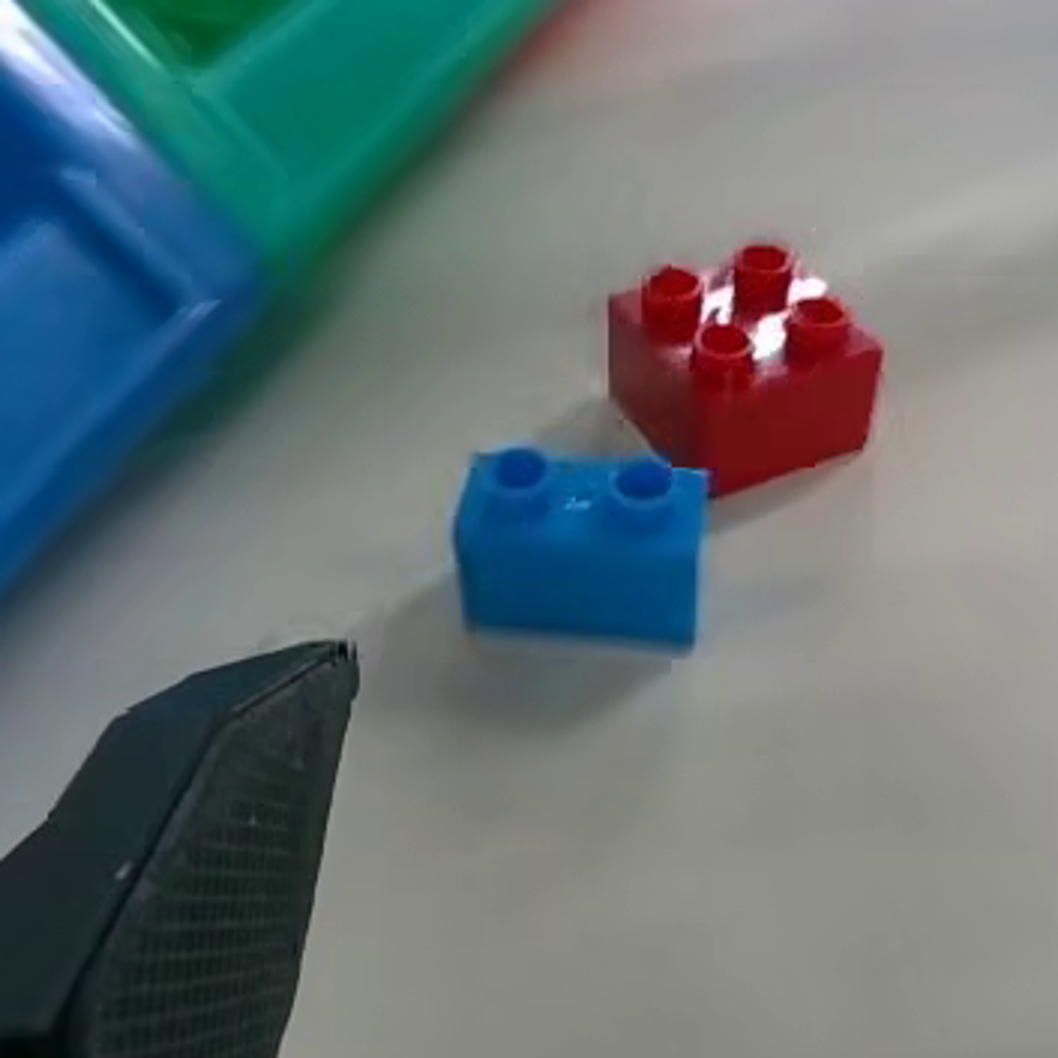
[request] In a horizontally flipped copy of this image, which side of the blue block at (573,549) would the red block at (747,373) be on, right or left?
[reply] left
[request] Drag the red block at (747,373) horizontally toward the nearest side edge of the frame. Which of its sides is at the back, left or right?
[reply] left
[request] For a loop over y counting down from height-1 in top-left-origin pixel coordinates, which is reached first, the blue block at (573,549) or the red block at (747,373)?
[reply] the blue block
